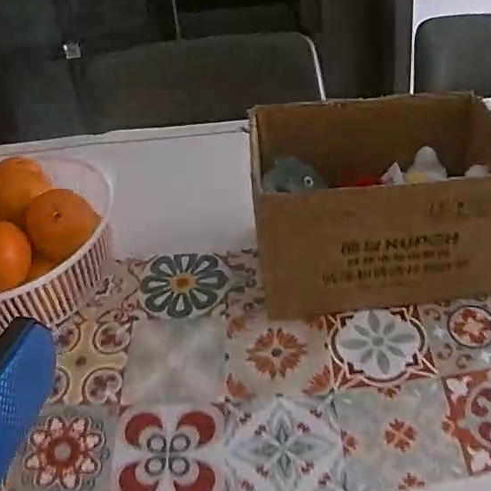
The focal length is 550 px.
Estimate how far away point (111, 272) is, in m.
0.57
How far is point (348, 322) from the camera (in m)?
0.49
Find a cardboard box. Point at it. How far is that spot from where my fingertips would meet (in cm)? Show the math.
Where the fingertips would meet: pixel (278, 309), depth ≈ 13.1 cm
Cardboard box: pixel (376, 246), depth ≈ 45.1 cm
Ahead = object depth − fingertip depth = 45.1 − 13.1 = 32.0 cm
Right of the fingertips ≈ 8.2 cm
Down from the fingertips ≈ 3.2 cm
Total distance = √(ahead² + right² + down²) = √(32.0² + 8.2² + 3.2²) = 33.2 cm
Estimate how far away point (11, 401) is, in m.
0.09
